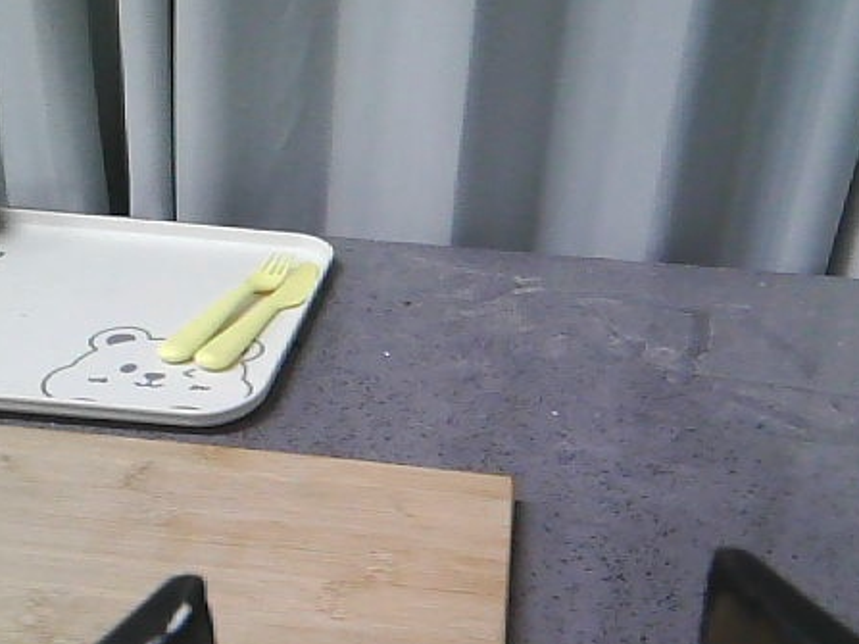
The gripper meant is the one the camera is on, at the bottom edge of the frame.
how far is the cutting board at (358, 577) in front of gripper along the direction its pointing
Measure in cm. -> Approximately 23.2 centimeters
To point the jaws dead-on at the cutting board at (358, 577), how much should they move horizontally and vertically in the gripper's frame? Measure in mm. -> Left 41 millimeters, then down 141 millimeters
